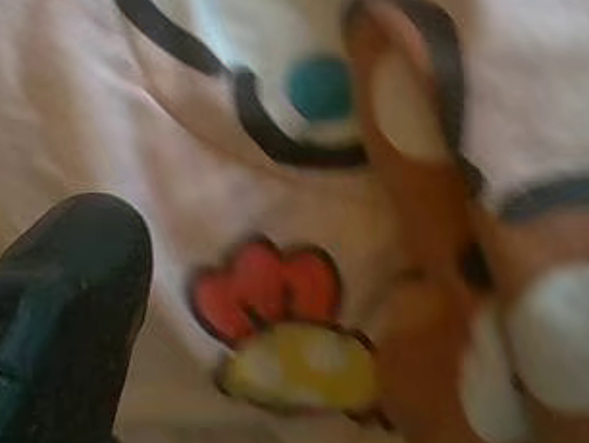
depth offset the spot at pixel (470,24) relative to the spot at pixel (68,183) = -2.4 inches.
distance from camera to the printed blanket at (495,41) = 7.7 inches.
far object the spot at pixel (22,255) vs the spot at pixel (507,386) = The spot at pixel (507,386).
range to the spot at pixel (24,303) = 2.8 inches.
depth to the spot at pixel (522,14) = 7.8 inches.
